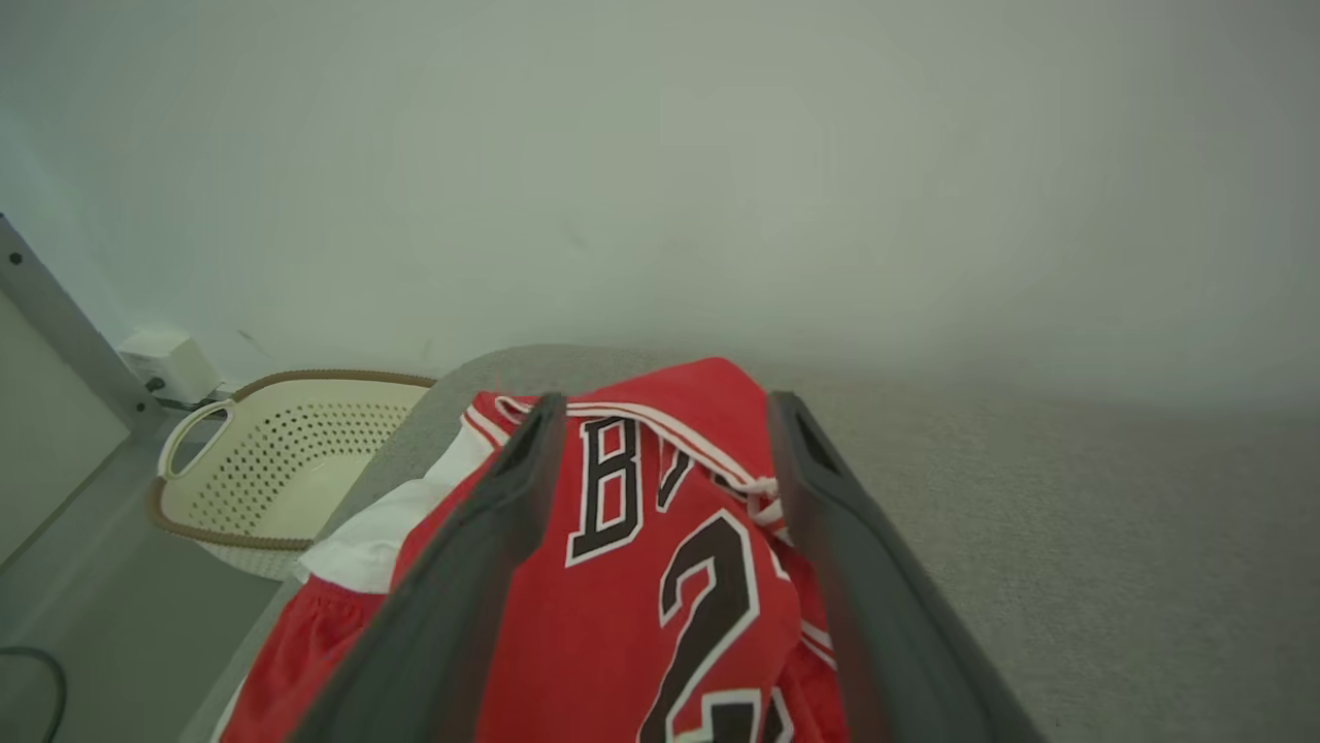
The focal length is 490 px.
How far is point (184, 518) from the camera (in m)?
0.493
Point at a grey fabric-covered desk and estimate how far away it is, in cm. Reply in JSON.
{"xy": [1083, 538], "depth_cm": 23.2}
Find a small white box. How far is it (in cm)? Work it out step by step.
Position in the image: (170, 360)
Edges: (145, 386), (195, 342)
Span in pixels = √((195 − 145)² + (386 − 342)²) = 67 px
True span ≈ 8.8 cm
Depth = focal length × true span ÷ span in pixels = 490 × 8.8 ÷ 67 = 64.4 cm
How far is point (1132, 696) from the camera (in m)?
0.180
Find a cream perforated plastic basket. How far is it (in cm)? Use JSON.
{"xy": [279, 465], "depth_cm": 62.7}
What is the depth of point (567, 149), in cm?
40.0
